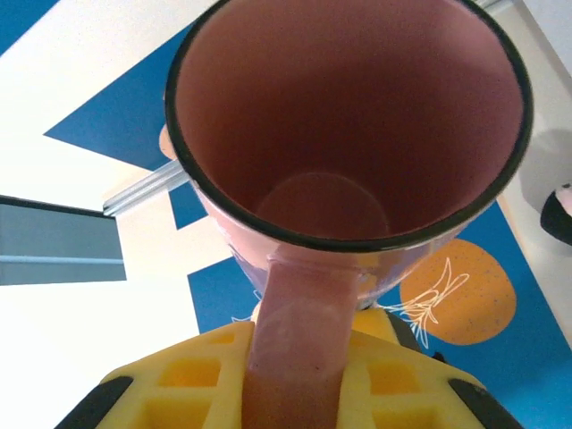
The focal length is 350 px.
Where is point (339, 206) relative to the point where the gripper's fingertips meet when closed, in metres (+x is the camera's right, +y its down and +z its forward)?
(0.019, -0.037, 0.037)

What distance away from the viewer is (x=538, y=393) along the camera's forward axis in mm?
474

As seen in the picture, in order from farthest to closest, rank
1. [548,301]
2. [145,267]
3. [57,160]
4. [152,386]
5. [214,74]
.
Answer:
[145,267] > [57,160] > [548,301] > [214,74] > [152,386]

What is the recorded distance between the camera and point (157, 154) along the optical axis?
79.8 centimetres

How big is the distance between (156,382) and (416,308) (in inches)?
22.13

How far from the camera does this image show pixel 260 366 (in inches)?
2.56

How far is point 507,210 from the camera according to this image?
525 millimetres

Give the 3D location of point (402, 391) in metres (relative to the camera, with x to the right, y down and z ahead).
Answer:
(0.022, 0.032, 0.064)

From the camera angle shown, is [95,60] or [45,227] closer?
[95,60]

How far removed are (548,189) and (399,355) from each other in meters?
0.569

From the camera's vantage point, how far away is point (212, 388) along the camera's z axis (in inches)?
2.41

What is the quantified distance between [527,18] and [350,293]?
0.675m

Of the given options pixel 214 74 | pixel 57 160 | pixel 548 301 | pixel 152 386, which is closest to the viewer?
pixel 152 386

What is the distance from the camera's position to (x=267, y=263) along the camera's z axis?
6.8cm

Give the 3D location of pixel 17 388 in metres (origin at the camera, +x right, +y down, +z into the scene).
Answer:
(-0.648, 0.422, 0.846)

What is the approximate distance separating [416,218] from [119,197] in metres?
0.946

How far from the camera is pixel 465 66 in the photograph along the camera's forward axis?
7.6 centimetres

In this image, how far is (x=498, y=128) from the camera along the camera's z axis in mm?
68

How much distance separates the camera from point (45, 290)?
860 mm

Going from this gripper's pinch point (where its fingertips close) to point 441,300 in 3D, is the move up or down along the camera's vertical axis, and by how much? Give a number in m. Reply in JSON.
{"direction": "down", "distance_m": 0.101}

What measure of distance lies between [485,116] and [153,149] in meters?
0.788

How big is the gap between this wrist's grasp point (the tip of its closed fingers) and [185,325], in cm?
73.6

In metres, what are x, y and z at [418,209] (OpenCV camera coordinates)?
(0.039, -0.001, 0.103)

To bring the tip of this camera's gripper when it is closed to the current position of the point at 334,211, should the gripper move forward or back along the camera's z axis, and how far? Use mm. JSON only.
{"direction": "forward", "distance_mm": 37}

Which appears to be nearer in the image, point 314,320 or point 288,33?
point 314,320

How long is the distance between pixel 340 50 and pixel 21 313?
98.1 centimetres

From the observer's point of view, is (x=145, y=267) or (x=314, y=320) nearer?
(x=314, y=320)
